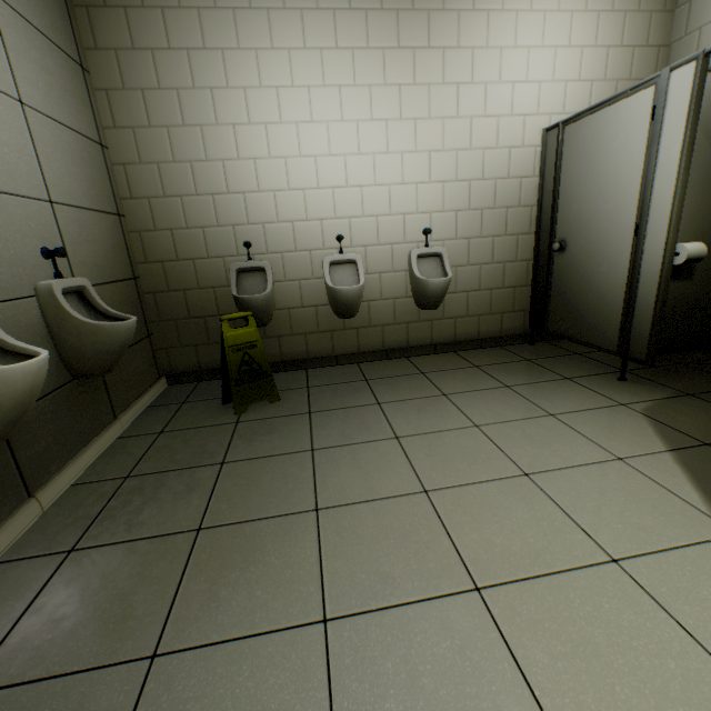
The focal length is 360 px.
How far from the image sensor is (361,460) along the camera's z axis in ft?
6.27

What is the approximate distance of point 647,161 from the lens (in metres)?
2.27

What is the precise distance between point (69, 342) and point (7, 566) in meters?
1.05

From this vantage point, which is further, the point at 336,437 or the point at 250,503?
the point at 336,437

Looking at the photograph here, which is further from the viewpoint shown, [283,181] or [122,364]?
[283,181]

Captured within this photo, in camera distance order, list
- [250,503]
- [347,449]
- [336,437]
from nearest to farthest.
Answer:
[250,503], [347,449], [336,437]

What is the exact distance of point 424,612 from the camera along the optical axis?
110 centimetres

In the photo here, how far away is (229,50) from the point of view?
2.69m

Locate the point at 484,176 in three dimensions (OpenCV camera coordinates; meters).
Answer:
(1.18, -1.63, 3.23)

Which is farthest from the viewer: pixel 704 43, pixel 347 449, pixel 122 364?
pixel 704 43

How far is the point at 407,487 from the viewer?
1.67 m

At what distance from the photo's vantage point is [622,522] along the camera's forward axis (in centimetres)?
138

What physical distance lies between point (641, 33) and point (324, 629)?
4894 mm

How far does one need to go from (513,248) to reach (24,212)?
3.63 meters

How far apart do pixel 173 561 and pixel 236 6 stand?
360cm

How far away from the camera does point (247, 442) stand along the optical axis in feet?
7.16

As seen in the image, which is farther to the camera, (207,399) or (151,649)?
(207,399)

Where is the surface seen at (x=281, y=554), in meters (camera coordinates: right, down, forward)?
(-0.28, 0.76, 1.35)

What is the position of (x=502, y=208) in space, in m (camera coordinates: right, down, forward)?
(1.38, -1.38, 3.33)

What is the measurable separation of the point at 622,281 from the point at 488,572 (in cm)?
235

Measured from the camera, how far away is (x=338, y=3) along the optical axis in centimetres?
271

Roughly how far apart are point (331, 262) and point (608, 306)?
2221 mm

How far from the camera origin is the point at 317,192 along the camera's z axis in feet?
10.0
